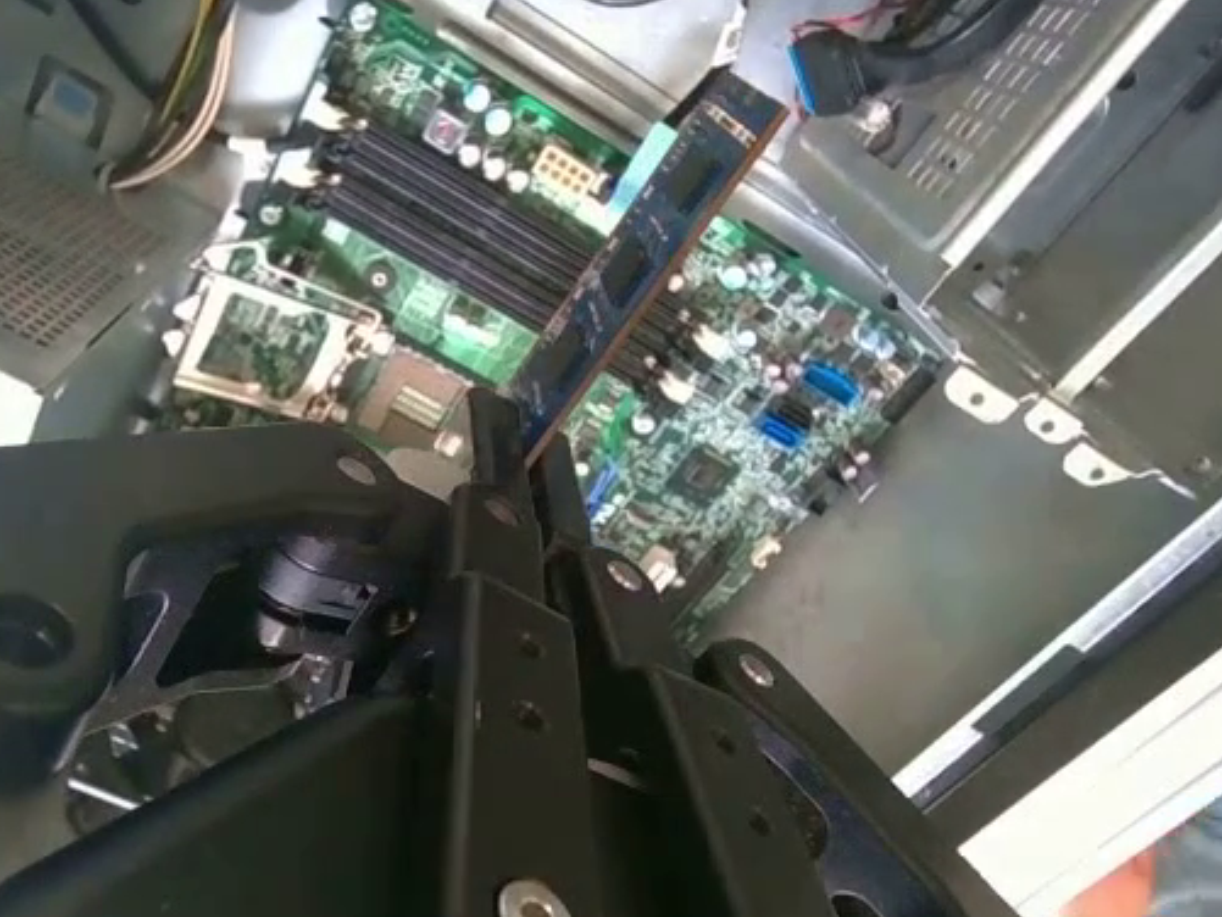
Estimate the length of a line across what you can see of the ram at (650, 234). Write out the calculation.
Actual span ≈ 5.7 cm
Opposite edges: (523, 413), (756, 87)
Span in pixels = √((756 - 523)² + (413 - 87)²) = 401 px
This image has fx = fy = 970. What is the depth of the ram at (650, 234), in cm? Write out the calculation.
Distance from the camera = focal length · actual span / span in pixels = 970 · 5.7 / 401 = 13.8 cm
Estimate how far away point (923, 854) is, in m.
0.094
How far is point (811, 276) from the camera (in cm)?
33.9
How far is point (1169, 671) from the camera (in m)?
0.212
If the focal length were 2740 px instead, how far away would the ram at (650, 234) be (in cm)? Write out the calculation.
Distance from the camera = focal length · actual span / span in pixels = 2740 · 5.7 / 401 = 38.9 cm
